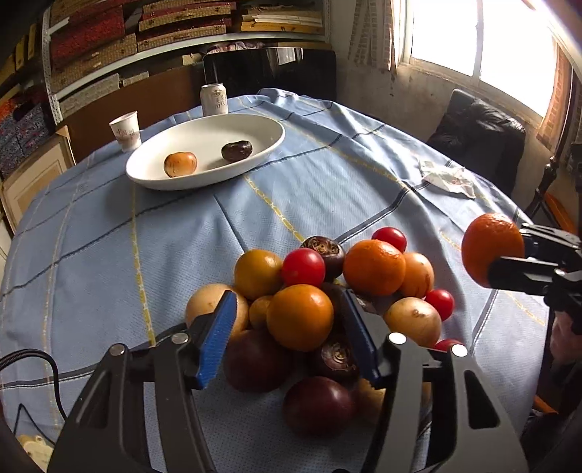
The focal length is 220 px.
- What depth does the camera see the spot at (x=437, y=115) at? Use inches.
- 39.3 in
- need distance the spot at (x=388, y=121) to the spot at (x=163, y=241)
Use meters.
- 1.626 m
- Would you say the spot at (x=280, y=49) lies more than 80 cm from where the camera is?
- yes
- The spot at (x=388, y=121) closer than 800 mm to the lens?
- no
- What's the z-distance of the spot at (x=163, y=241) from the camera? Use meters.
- 0.206 m
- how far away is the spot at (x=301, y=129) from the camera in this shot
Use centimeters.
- 40.7 cm
